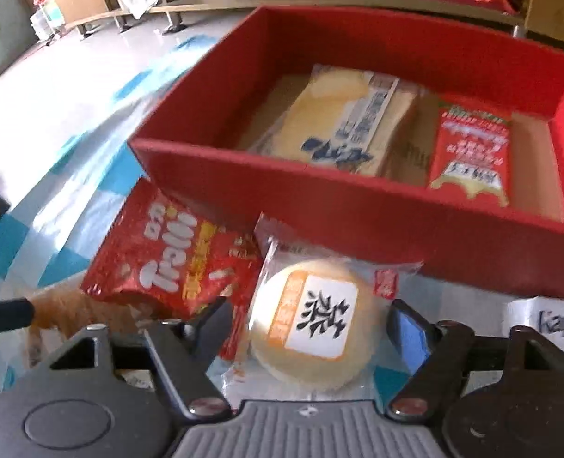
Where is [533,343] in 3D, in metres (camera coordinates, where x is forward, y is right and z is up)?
(0.068, 0.064, -0.030)

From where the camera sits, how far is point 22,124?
3.510ft

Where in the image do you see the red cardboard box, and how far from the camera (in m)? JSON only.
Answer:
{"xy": [401, 222], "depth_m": 0.144}

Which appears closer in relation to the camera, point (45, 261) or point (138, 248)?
point (138, 248)

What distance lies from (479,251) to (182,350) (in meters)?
0.131

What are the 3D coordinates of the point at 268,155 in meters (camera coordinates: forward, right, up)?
(0.215, -0.009, 0.046)

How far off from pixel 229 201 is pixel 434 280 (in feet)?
0.396

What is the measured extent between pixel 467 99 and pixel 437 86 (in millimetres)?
28

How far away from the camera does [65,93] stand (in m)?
1.073

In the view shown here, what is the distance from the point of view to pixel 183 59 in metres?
0.353

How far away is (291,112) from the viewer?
0.228 metres

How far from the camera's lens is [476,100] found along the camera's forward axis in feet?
0.773

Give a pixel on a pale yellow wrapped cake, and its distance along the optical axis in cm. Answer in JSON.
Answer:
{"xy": [337, 125], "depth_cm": 22.0}

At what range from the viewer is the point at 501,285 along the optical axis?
155 millimetres

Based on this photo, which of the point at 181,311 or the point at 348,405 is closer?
the point at 348,405

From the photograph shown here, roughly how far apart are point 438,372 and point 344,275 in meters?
0.071

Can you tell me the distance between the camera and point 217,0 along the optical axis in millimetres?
869

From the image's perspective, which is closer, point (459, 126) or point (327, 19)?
point (459, 126)

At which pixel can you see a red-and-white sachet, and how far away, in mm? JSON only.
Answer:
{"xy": [473, 151], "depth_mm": 202}

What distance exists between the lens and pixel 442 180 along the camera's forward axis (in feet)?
0.638
